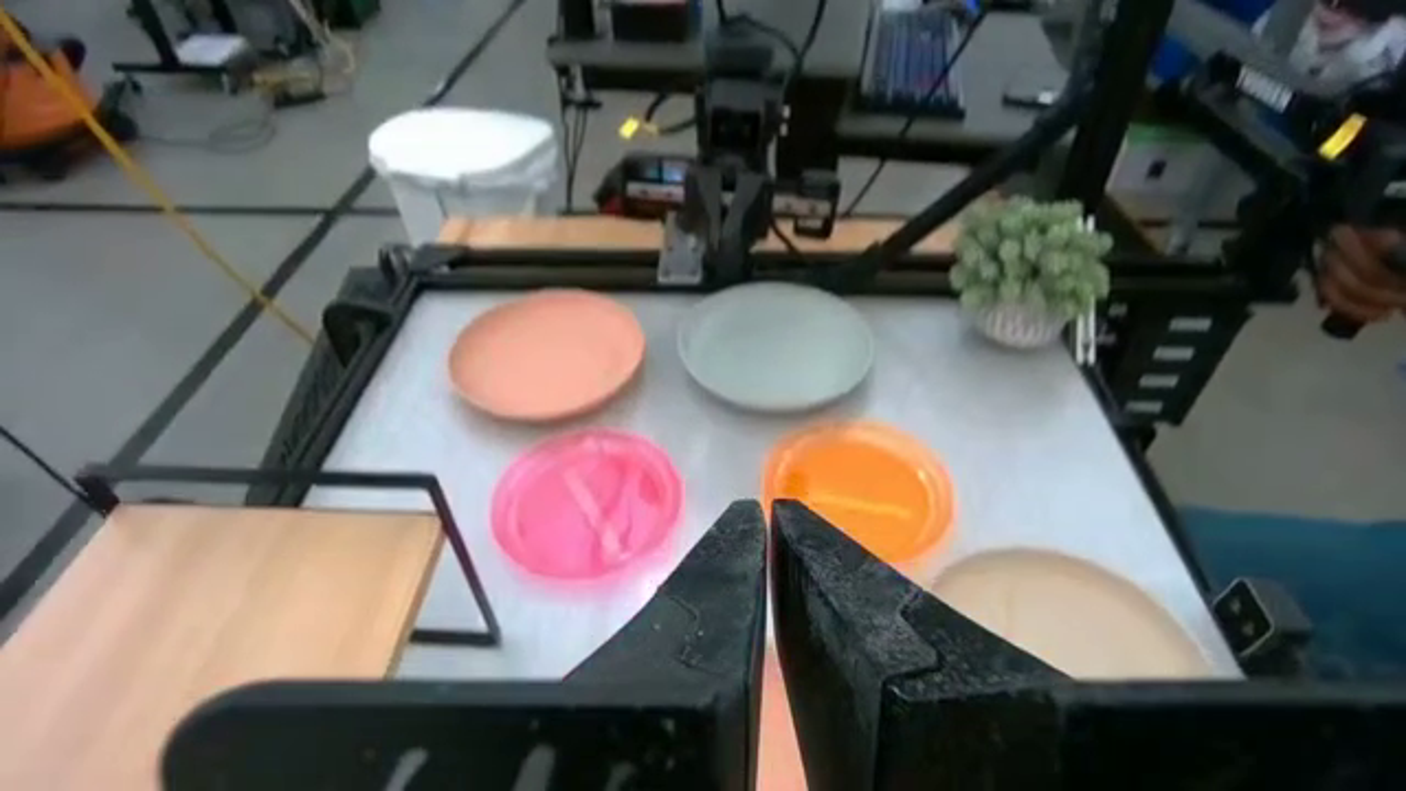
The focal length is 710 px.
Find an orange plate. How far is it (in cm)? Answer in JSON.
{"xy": [851, 469], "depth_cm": 62.3}
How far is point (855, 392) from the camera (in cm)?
70.1
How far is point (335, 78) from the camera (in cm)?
380.1
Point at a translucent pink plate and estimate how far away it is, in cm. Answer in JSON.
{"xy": [587, 495], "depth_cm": 60.6}
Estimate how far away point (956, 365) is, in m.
0.727
